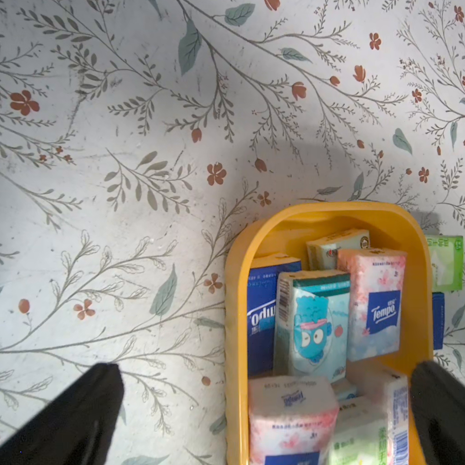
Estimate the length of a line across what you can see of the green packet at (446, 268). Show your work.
Physical size ~ 5.1 cm
Opposite edges: (444, 236), (448, 291)
Apparent size = sqrt((448 - 444)**2 + (291 - 236)**2) = 55 px
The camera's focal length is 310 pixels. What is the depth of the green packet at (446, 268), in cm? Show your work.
Distance from the camera = focal length * physical size / apparent size = 310 * 5.1 / 55 = 28.7 cm
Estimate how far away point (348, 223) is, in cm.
27.1
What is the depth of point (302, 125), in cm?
27.0
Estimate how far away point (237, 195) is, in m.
0.243
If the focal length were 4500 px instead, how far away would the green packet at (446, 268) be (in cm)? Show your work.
Distance from the camera = focal length * physical size / apparent size = 4500 * 5.1 / 55 = 417.3 cm
